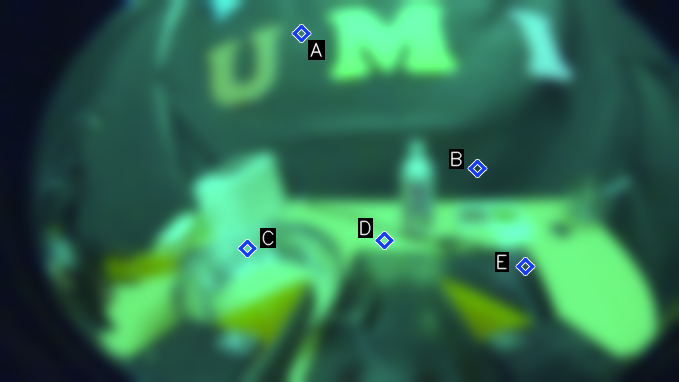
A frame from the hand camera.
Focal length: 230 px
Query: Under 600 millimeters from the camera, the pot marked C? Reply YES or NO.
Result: YES
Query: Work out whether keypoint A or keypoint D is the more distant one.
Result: keypoint A
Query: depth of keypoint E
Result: 220 millimeters
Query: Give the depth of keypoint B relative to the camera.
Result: 582 millimeters
